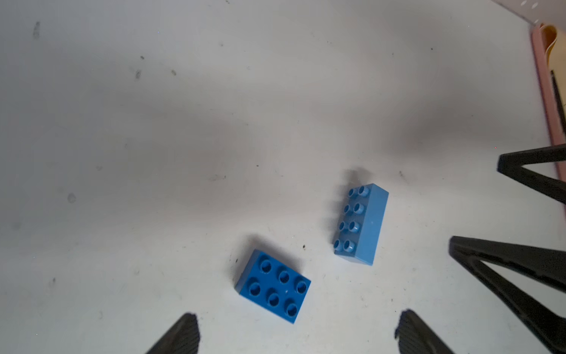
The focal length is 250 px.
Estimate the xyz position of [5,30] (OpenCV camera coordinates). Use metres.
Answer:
(-0.178, -0.088, 0.173)

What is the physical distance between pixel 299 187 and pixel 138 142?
12.9 cm

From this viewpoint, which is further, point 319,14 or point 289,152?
point 319,14

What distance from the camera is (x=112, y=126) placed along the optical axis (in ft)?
0.607

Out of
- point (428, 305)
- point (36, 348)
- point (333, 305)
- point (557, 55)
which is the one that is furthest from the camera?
point (557, 55)

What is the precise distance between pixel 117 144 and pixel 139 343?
12.5 cm

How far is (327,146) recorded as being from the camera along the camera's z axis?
24.6 centimetres

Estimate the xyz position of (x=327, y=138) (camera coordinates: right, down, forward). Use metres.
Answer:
(0.044, -0.035, 0.247)

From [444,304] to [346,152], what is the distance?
188 millimetres

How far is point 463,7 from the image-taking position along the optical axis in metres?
0.377

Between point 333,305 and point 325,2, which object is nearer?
point 333,305

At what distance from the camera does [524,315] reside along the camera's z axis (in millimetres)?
120

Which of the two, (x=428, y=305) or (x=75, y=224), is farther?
(x=428, y=305)

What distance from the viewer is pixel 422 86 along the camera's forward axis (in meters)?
0.311

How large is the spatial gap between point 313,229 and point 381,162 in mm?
106

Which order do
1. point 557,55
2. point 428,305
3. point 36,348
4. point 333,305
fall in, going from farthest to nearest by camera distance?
1. point 557,55
2. point 428,305
3. point 333,305
4. point 36,348

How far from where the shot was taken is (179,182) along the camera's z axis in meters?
0.194

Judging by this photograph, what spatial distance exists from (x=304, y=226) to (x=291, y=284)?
0.162 feet

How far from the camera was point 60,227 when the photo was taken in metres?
0.165

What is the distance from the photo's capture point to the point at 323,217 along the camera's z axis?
0.761 ft

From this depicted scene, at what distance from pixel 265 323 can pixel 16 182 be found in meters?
0.184

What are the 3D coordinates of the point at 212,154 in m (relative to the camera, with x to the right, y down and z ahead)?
(-0.055, -0.017, 0.206)

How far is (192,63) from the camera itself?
213mm
